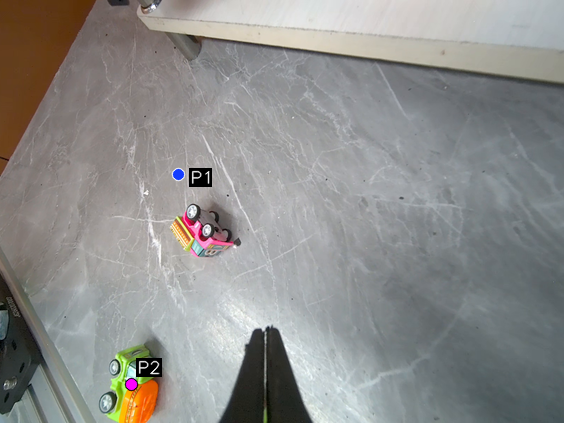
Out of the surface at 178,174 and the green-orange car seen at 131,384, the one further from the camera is the surface at 178,174.
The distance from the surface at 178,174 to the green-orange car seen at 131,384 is 18 centimetres.
